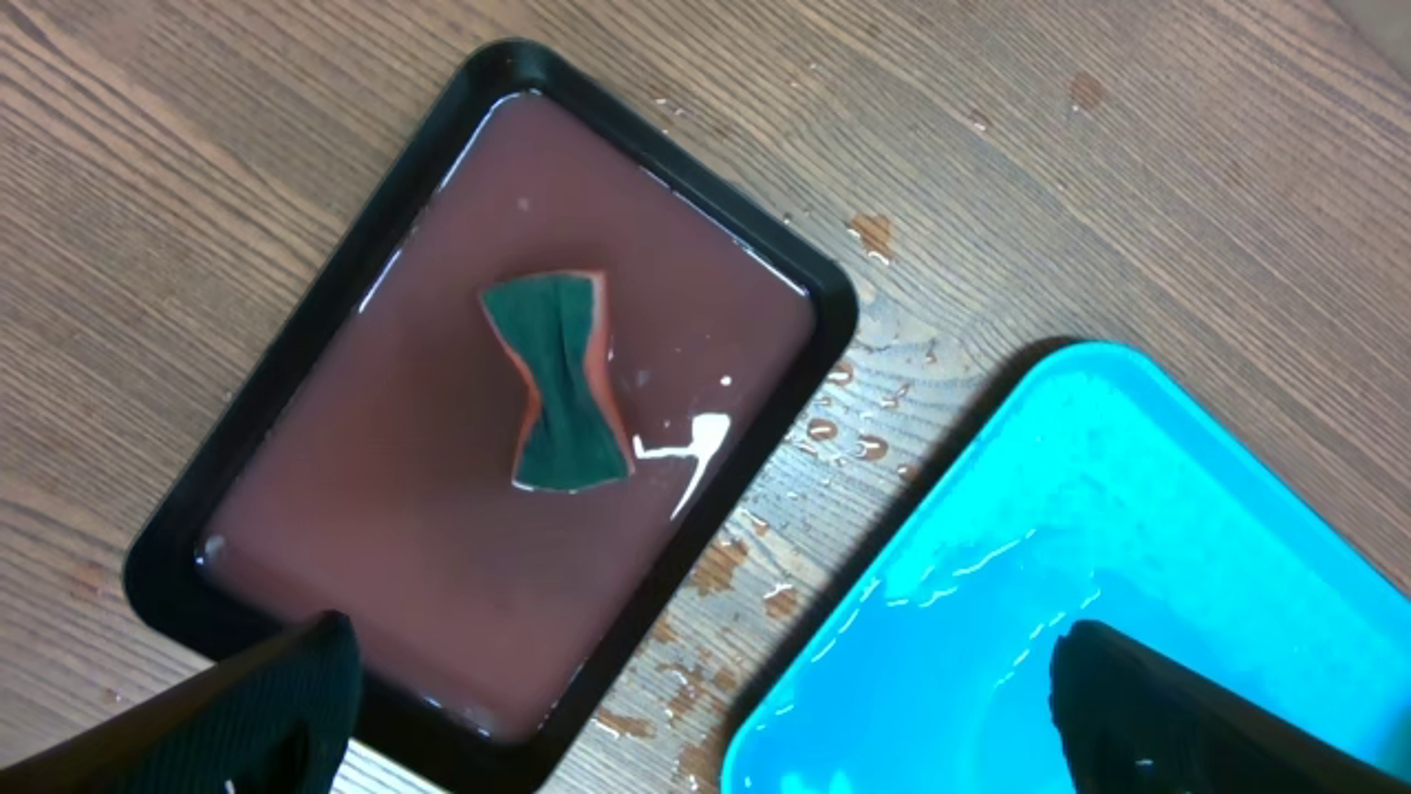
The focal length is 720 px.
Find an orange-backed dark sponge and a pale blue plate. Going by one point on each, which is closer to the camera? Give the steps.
Orange-backed dark sponge: pixel (545, 309), depth ≈ 29.1 cm
Pale blue plate: pixel (1105, 514), depth ≈ 36.6 cm
Compare the depths: 29.1 < 36.6
Closer to the camera: orange-backed dark sponge
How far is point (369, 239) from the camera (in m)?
0.293
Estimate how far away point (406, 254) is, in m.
0.306
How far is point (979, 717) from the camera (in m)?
0.367
